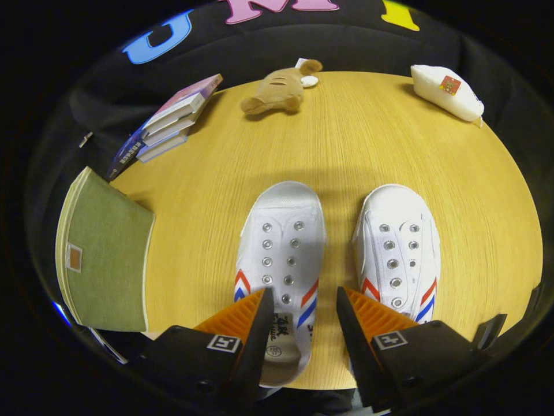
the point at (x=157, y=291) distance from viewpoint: 0.238 meters
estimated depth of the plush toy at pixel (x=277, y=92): 0.302 meters
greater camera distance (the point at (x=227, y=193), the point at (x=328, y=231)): the point at (x=227, y=193)
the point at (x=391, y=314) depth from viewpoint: 0.082 meters
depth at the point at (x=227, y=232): 0.244 meters
